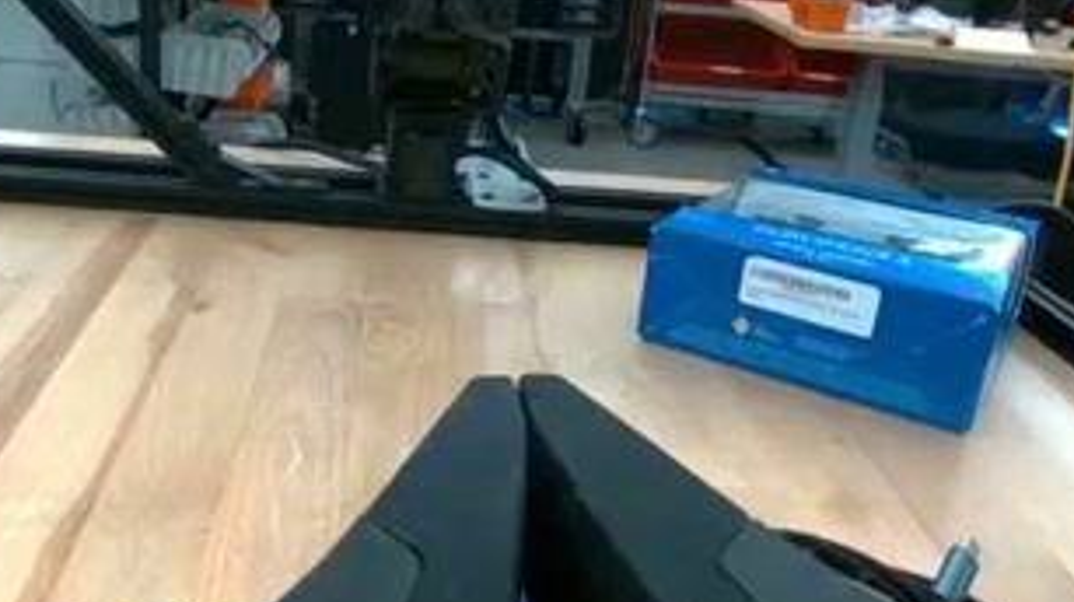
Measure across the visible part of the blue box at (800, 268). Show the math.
Real size ≈ 16.5 cm
Endpoints: (659, 227), (1008, 330)
Size in pixels = √((1008 - 659)² + (330 - 227)²) = 364 px
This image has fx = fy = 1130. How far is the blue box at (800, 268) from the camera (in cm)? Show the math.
Distance from the camera = focal length × real size / size in pixels = 1130 × 16.5 / 364 = 51.2 cm
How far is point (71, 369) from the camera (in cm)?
52.1
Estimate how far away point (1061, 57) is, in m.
2.266
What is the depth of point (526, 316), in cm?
62.0
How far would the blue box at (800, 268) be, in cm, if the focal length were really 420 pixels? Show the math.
Distance from the camera = focal length × real size / size in pixels = 420 × 16.5 / 364 = 19.0 cm
